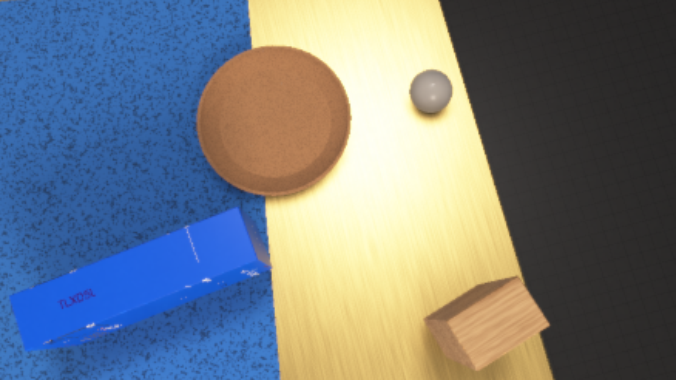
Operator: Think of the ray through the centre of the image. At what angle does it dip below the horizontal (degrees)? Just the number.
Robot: 81
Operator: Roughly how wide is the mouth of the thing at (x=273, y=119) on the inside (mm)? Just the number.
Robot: 147
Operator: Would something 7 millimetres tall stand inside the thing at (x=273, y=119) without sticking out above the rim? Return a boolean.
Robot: true
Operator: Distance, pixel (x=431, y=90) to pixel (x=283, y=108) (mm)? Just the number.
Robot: 150
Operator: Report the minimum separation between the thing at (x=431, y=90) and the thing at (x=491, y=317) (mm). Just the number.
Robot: 171
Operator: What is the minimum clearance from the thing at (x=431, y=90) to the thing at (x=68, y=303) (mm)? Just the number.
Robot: 194
